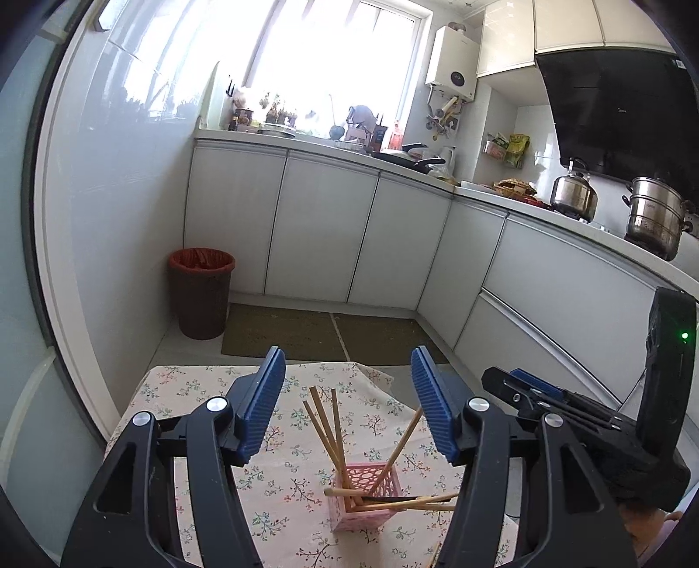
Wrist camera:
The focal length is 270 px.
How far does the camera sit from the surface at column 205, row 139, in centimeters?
Close to 83.5 centimeters.
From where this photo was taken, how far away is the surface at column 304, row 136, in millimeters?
Its depth is about 1410 millimeters.
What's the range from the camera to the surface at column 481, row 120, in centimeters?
I'd say 132.1 centimeters.
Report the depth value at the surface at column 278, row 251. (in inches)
Somewhere near 44.3 inches.
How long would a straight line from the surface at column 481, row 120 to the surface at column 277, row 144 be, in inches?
It's about 50.4 inches.
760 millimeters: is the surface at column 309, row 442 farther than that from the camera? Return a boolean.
false
